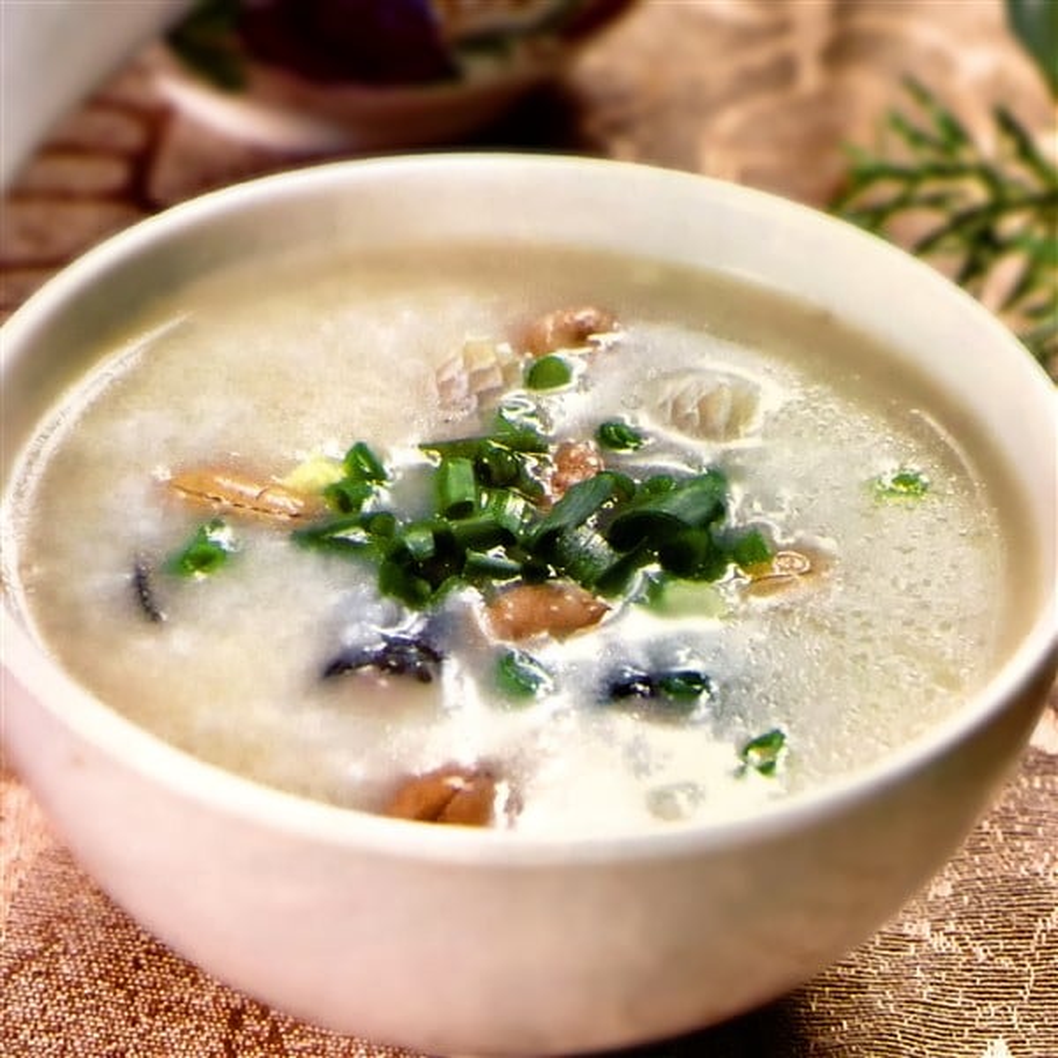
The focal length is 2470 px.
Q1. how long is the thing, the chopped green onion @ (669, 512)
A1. about 0.6 in

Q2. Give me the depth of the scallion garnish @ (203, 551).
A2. about 11.2 in

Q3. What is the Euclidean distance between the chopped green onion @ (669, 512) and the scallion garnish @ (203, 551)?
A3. about 2.1 in

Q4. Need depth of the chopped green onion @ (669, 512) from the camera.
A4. about 11.2 in

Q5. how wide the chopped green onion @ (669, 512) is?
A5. about 0.2 in

